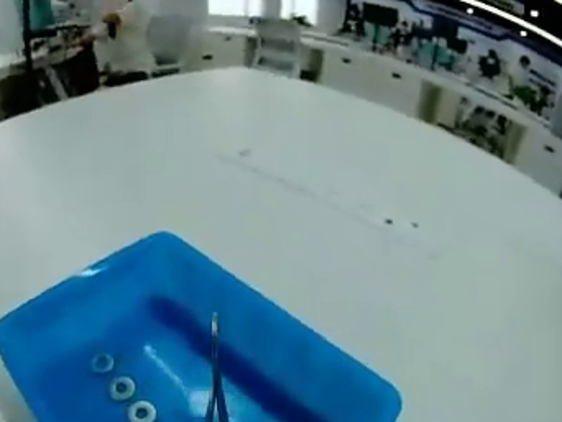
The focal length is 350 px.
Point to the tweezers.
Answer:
(212,365)

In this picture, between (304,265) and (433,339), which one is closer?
(433,339)

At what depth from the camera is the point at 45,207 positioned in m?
0.29

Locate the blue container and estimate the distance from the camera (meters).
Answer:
[340, 389], 0.150 meters

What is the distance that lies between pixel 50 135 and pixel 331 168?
1.388 ft

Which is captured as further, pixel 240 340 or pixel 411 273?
pixel 411 273

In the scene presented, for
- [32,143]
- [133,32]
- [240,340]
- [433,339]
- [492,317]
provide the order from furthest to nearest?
1. [133,32]
2. [32,143]
3. [492,317]
4. [433,339]
5. [240,340]

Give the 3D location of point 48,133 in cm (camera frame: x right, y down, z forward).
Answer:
(-35.6, -13.7, 45.4)

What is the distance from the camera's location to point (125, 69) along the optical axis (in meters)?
1.81

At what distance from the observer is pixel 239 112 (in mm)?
598

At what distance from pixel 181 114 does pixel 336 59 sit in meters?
2.21

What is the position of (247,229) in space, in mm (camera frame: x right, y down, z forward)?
(-30, 16, 309)

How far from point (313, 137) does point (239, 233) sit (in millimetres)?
290

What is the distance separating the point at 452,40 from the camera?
413.0cm

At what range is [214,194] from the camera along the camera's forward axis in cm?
34.9

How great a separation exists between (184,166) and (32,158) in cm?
21.8

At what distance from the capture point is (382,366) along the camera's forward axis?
207 millimetres

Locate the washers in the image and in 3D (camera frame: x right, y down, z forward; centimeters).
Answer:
[122, 389], at (-8.5, 9.8, 15.8)

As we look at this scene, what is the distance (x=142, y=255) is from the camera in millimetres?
189

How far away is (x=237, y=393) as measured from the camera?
0.564 ft
